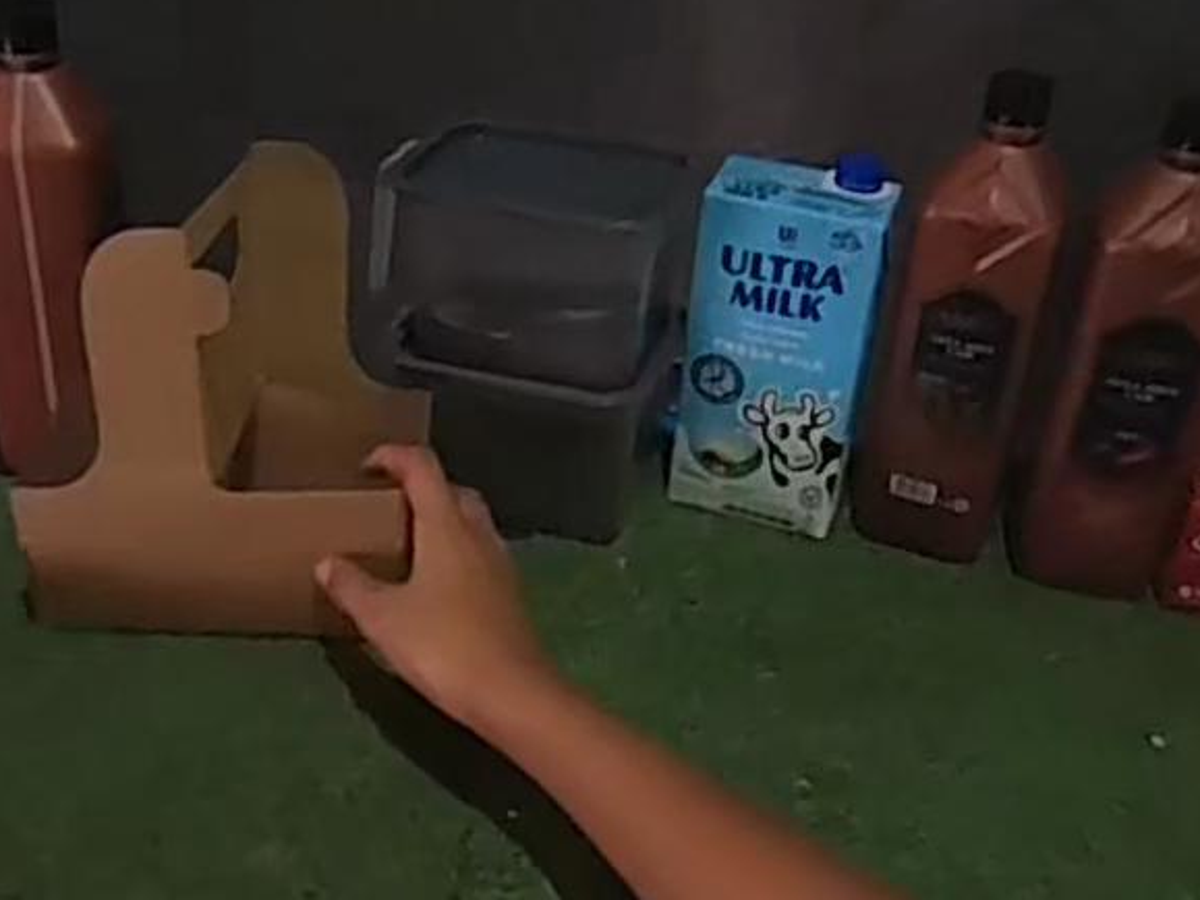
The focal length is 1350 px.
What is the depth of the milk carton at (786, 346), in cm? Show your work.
Edge pixels: (808, 165), (737, 515)
Real span ~ 19.8 cm
Span in pixels = sqrt((808 - 737)**2 + (515 - 165)**2) = 357 px
Depth = focal length * real span / span in pixels = 1350 * 19.8 / 357 = 74.9 cm
